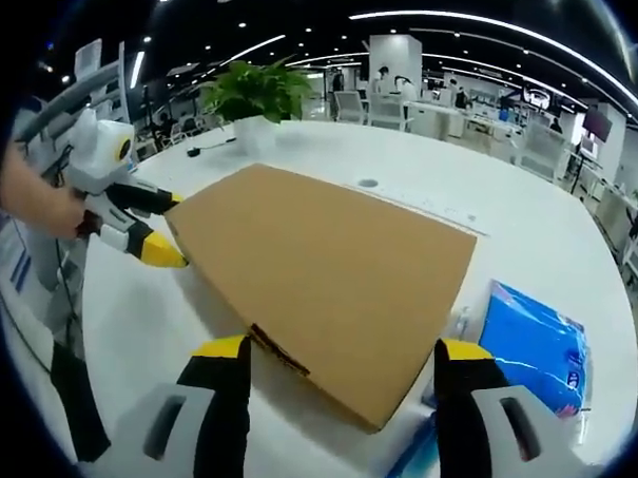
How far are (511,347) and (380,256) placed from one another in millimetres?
121

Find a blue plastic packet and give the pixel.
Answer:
(535, 348)

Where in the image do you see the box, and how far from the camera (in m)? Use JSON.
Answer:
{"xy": [319, 264], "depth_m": 0.142}

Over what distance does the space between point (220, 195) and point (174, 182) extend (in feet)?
1.73

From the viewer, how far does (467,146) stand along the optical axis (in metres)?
3.21

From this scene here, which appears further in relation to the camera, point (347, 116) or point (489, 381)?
point (347, 116)

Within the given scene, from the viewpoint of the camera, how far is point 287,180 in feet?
0.79

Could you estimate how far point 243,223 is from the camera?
0.19 m

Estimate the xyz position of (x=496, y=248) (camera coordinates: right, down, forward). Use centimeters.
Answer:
(26.7, 1.4, 25.9)

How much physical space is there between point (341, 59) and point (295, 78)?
20.158ft

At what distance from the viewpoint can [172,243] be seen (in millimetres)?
331

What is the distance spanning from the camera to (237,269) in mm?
145

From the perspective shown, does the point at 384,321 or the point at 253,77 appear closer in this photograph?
the point at 384,321

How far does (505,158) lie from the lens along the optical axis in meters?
1.73

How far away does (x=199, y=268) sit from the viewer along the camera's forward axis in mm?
153

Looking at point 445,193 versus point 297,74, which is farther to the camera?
point 297,74

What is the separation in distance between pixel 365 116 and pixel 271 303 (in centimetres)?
314.8

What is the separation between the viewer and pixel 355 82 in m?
4.88

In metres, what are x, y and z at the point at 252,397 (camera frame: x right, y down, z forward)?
(-0.059, 0.134, 0.149)
